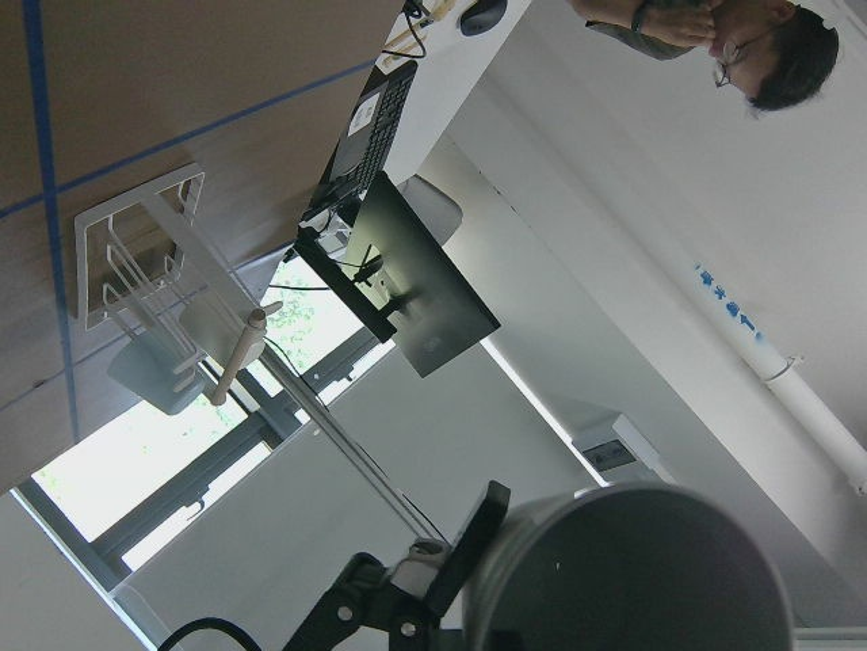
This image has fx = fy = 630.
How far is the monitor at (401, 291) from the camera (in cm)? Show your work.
True size: about 31.2 cm
Edges: (352, 227), (452, 358)
Size in the image = sqrt((452 - 352)^2 + (358 - 227)^2) = 165 px
Depth = focal length * true size / size in the image = 630 * 31.2 / 165 = 119.1 cm
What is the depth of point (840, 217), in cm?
237.6
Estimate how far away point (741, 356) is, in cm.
250.5
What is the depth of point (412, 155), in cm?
163.6
